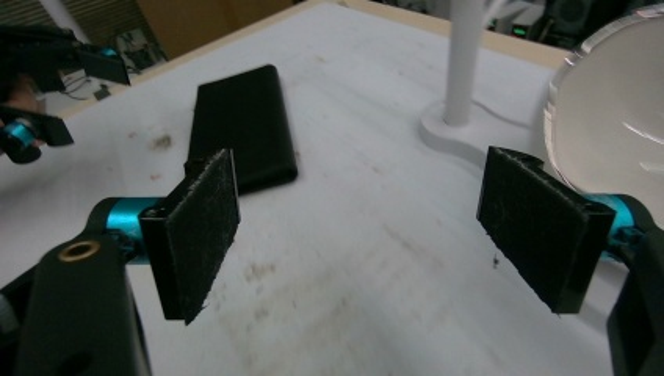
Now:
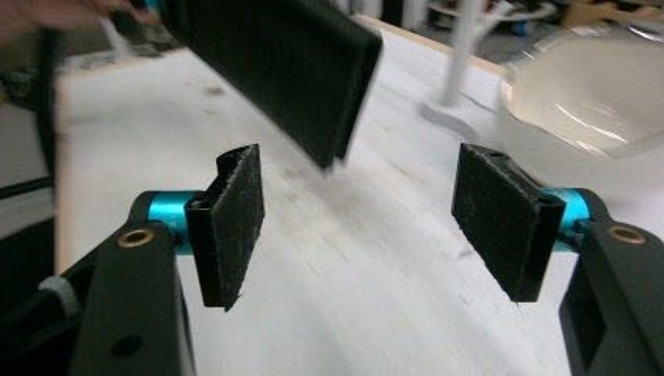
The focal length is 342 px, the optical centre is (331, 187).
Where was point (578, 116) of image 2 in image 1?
[651, 133]
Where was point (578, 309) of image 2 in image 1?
on the gripper
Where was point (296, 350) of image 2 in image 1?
out of view
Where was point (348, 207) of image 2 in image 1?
[334, 322]
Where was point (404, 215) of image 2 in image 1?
[414, 328]
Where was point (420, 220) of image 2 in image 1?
[438, 334]
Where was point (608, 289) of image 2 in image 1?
on the gripper
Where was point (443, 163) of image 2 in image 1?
[459, 220]
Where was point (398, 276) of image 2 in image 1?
out of view
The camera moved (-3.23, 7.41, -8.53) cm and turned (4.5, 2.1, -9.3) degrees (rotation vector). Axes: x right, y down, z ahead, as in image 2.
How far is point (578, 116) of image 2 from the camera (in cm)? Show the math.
Same point in image 1: (651, 133)
Lens distortion: small
Without the rotation = (651, 133) rotated by (-4.5, -2.1, 9.3) degrees = (629, 211)
Parallax in y = 211 - 116 = 95 px
Pixels from centre = 211 - 187 = 24 px
Depth = (focal length × move down - pixels from centre × move ahead) / parallax = (342 × 7.41 - 24 × (-8.53)) / 95 = (2534.22 - (-204.72)) / 95 = 2738.94 / 95 = 28.8 cm
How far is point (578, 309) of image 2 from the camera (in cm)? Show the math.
Same point in image 1: it moves with the camera, so can't triangulate
Estimated depth ≈ 7.2 cm
